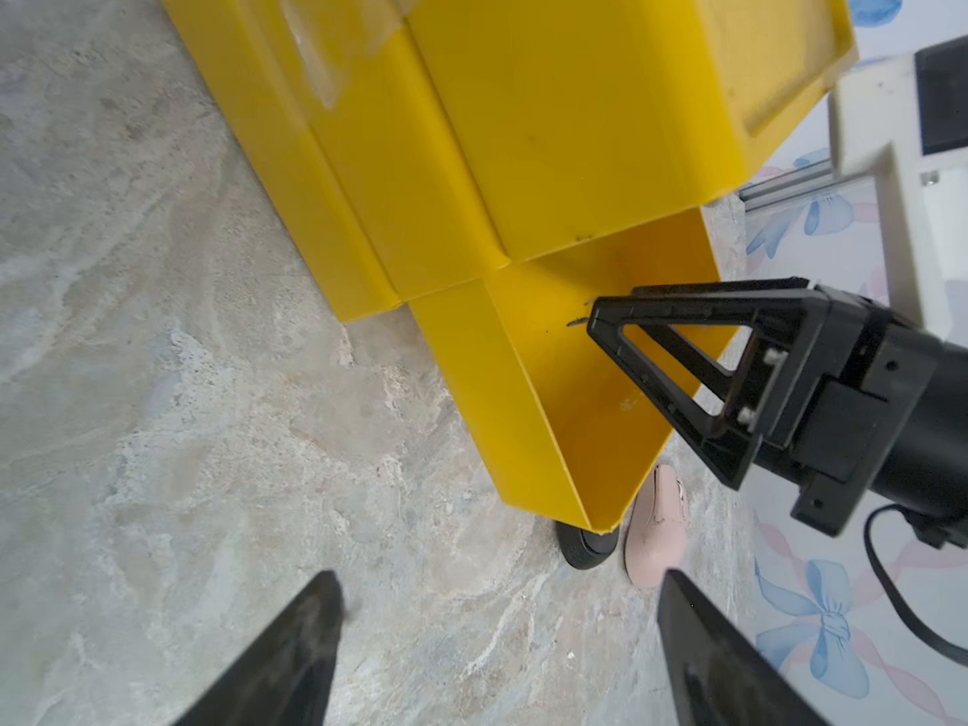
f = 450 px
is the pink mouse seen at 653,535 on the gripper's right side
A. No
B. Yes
B
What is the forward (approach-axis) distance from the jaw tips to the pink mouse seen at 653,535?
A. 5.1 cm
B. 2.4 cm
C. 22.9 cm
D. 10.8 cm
C
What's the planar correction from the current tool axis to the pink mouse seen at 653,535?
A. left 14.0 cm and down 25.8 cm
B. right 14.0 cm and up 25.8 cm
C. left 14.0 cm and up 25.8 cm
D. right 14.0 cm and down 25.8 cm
D
